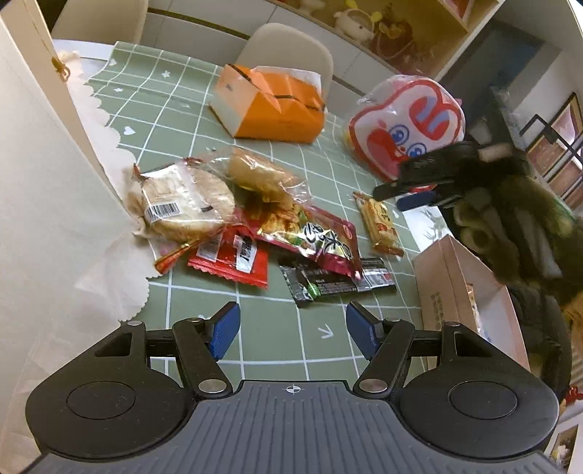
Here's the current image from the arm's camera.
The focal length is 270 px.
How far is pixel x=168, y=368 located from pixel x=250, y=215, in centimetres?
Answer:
14.0 cm
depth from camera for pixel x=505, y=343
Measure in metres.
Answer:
Around 0.318 m.
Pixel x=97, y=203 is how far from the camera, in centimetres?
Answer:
It's about 13.3 cm away.
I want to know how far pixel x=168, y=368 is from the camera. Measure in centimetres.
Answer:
13.9 cm from the camera.
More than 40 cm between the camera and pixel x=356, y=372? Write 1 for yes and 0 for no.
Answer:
0
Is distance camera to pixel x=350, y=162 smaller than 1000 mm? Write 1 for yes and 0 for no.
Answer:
1
